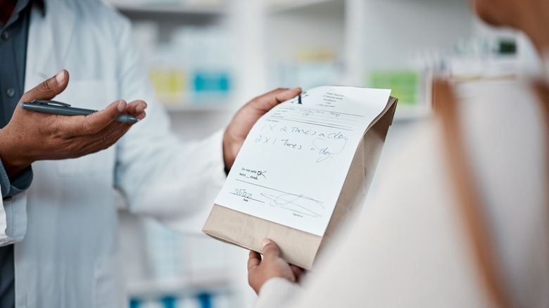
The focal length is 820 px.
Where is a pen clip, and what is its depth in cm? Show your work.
Position in the image: (50, 103)
Opposite edges: (30, 102), (70, 105)
Apparent size = sqrt((70 - 30)^2 + (105 - 102)^2) = 40 px
Physical size ≈ 4.8 cm
Distance = focal length * physical size / apparent size = 820 * 4.8 / 40 = 98.4 cm
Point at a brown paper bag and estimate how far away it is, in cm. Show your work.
Position in the image: (295, 238)
Opposite edges: (244, 247), (396, 103)
Apparent size = sqrt((396 - 244)^2 + (247 - 103)^2) = 209 px
Physical size ≈ 24.5 cm
Distance = focal length * physical size / apparent size = 820 * 24.5 / 209 = 96.1 cm
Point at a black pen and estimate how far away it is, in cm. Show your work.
Position in the image: (67, 109)
Opposite edges: (22, 103), (138, 120)
Apparent size = sqrt((138 - 22)^2 + (120 - 103)^2) = 117 px
Physical size ≈ 14.3 cm
Distance = focal length * physical size / apparent size = 820 * 14.3 / 117 = 100.2 cm
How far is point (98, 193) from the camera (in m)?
1.296
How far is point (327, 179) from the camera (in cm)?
93.9
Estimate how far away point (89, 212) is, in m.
1.284
